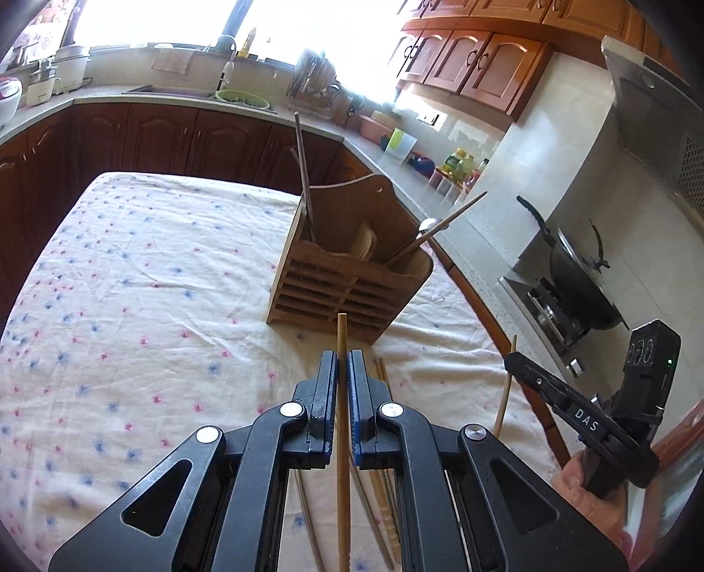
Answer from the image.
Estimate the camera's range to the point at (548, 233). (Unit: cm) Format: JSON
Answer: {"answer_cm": 61.8}
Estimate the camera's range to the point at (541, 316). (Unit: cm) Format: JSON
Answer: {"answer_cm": 58.2}
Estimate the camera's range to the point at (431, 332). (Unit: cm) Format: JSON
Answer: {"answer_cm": 41.9}
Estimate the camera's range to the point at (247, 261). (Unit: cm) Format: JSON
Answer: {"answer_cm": 36.3}
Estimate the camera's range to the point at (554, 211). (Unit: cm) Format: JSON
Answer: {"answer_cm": 62.8}
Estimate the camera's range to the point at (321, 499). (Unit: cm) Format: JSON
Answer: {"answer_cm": 18.3}
